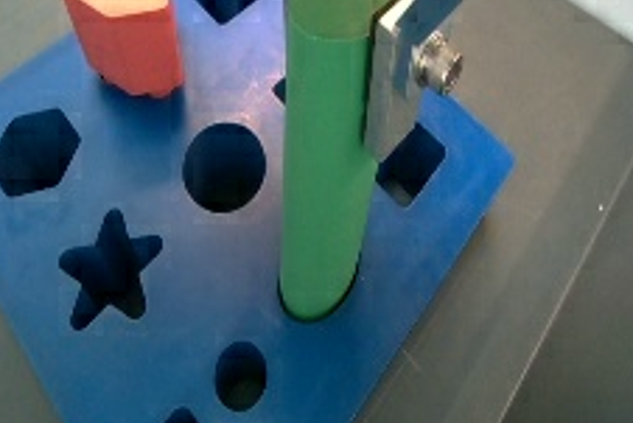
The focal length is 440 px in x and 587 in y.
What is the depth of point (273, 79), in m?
0.258
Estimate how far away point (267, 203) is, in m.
0.223
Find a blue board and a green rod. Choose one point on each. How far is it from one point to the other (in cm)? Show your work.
Blue board: at (208, 284), depth: about 20.3 cm
Green rod: at (329, 172), depth: about 14.2 cm
Gap in the image plane: about 6.6 cm
Depth gap = 20.3 - 14.2 = 6.1 cm
Distance = sqrt(gap in the image plane^2 + depth gap^2) = sqrt(6.6^2 + 6.1^2) = 9.0 cm
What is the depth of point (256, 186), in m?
0.266
